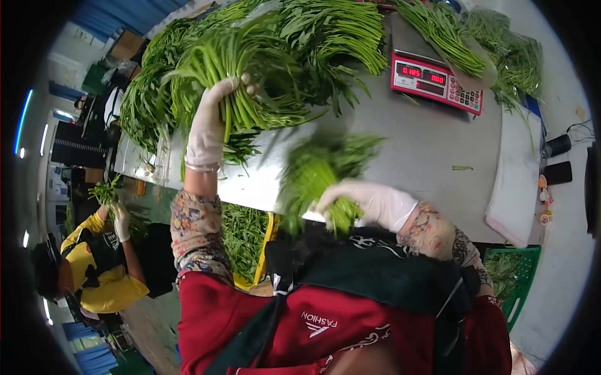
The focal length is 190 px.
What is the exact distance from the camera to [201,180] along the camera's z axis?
0.264m

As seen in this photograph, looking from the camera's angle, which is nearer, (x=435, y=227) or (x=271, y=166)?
(x=435, y=227)

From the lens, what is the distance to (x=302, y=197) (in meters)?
0.343

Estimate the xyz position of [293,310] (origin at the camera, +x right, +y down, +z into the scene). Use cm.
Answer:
(-1.4, 13.2, 18.0)

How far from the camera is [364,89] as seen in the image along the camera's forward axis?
479 mm

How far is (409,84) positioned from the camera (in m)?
0.409

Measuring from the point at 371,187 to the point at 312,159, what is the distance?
128 mm

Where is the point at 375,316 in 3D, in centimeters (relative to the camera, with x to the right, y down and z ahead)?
(7.1, 12.9, 15.6)

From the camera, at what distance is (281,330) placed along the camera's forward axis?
159 millimetres

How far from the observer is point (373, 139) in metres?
0.456

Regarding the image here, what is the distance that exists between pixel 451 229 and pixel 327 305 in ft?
0.697

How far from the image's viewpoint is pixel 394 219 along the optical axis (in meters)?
0.256

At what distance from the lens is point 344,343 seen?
5.42 inches

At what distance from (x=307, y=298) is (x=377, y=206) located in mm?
158

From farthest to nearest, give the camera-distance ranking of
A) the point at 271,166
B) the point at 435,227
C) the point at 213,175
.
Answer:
the point at 271,166, the point at 213,175, the point at 435,227

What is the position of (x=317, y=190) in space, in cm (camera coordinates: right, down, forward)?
(1.8, 0.0, 31.5)

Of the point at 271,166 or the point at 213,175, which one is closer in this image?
the point at 213,175

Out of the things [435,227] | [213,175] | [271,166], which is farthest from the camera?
[271,166]

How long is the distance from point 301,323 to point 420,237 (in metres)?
0.200

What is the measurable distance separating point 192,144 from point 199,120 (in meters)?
0.037

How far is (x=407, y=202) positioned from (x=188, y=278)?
13.22 inches

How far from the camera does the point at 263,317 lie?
0.171 m
